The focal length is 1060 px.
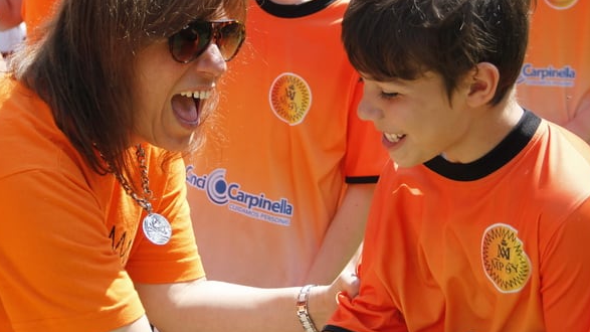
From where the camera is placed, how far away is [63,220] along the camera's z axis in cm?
203

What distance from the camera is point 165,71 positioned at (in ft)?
7.22

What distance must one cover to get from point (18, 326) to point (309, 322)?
2.54 ft

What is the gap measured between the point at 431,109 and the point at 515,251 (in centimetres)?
34

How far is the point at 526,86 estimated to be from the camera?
4014 millimetres

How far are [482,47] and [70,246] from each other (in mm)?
910

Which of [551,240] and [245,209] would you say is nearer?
[551,240]

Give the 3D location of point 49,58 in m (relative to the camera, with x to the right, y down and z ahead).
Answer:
(-0.50, -0.22, 2.16)

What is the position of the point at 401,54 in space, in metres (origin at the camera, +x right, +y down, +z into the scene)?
(0.21, -0.22, 2.12)

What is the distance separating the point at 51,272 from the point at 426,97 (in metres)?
0.83

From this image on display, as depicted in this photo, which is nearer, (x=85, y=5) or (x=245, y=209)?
(x=85, y=5)

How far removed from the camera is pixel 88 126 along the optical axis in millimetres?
2133

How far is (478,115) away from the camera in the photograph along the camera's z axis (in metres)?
2.19

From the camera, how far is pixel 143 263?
102 inches

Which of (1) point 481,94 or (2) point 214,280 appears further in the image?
(2) point 214,280

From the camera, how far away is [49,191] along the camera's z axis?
202 cm

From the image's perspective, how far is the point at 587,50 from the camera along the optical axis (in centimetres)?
390

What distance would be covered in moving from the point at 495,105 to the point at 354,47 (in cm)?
32

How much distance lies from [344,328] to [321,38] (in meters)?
1.02

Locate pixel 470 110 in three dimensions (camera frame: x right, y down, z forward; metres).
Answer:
(0.36, -0.12, 2.19)

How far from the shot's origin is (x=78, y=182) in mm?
2105
